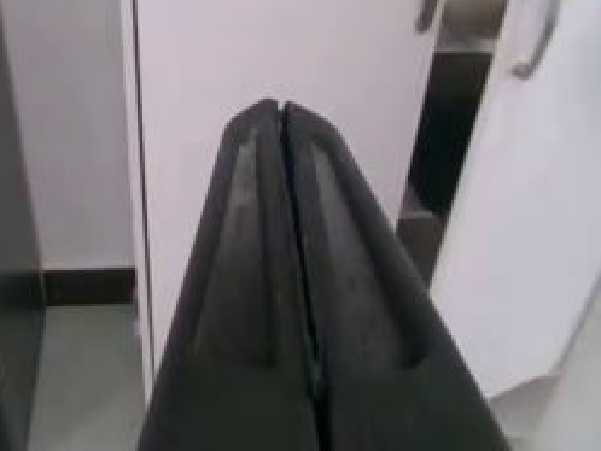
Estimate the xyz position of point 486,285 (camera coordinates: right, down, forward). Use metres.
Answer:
(0.186, 0.060, 0.857)

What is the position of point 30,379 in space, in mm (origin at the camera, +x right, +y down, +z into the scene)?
(-367, 207, 1062)

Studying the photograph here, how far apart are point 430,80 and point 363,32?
8.1cm

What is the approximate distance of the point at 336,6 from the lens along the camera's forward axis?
630 millimetres

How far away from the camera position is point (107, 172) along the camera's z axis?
1.068 m

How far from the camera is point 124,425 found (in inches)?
42.52

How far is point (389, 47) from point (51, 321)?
731 millimetres

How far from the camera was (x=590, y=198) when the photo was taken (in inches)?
32.03

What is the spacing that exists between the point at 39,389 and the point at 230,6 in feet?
2.291

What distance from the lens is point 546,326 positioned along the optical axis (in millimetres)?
952

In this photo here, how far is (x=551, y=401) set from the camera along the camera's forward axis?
1.182 m

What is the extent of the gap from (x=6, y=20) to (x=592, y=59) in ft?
2.057

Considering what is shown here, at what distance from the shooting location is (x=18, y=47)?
0.915 m

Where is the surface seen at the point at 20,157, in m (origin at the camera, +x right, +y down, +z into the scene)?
(-0.360, -0.086, 0.987)

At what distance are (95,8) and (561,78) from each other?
0.518 m

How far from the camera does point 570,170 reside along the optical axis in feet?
2.540

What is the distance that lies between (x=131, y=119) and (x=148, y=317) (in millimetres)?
267

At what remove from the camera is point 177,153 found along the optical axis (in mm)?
707
